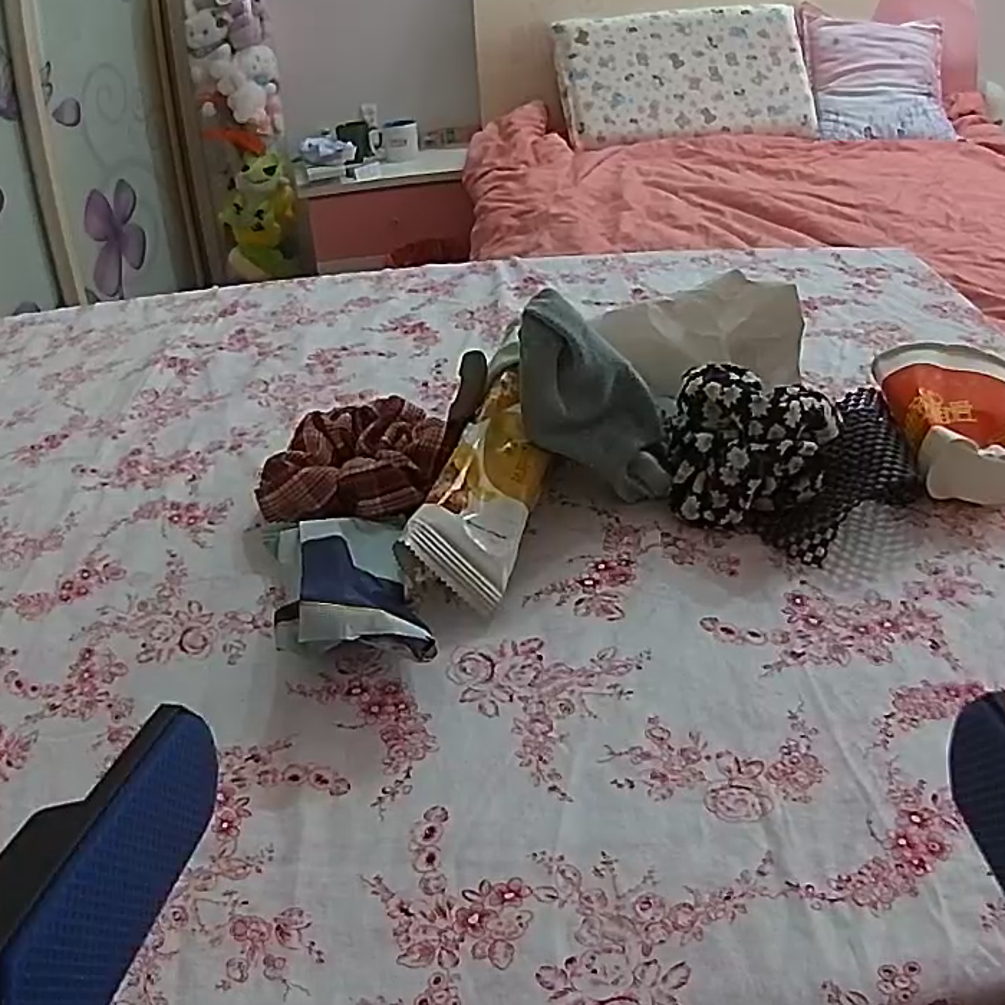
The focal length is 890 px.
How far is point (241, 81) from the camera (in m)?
2.10
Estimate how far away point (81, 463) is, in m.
0.45
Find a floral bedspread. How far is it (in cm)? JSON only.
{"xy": [618, 903], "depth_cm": 23.4}
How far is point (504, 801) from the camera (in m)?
0.27
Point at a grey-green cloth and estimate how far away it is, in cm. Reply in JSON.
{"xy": [586, 405], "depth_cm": 38.8}
